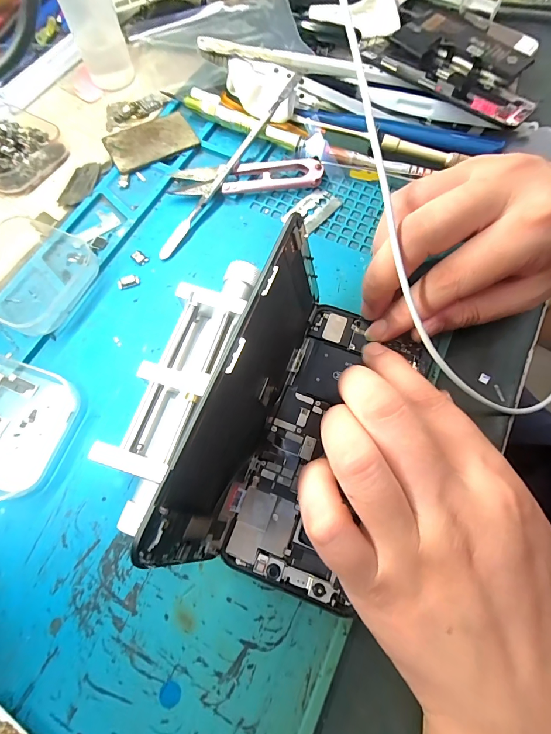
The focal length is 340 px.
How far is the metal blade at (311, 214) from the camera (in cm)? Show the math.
Edges: (281, 220), (341, 201)
Actual size across the line of sight ≈ 4.2 cm
Size in pixels = √((341 - 281)² + (220 - 201)²) = 63 px
Distance from the camera = focal length · actual size / size in pixels = 340 · 4.2 / 63 = 22.7 cm
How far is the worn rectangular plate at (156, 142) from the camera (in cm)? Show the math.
Edges: (111, 157), (190, 125)
Actual size across the line of sight ≈ 6.1 cm
Size in pixels = √((190 - 111)² + (157 - 125)²) = 85 px
Distance from the camera = focal length · actual size / size in pixels = 340 · 6.1 / 85 = 24.4 cm
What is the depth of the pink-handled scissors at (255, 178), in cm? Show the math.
Edges: (174, 182), (324, 172)
Actual size across the line of sight ≈ 10.2 cm
Size in pixels = √((324 - 174)² + (182 - 172)²) = 150 px
Distance from the camera = focal length · actual size / size in pixels = 340 · 10.2 / 150 = 23.1 cm
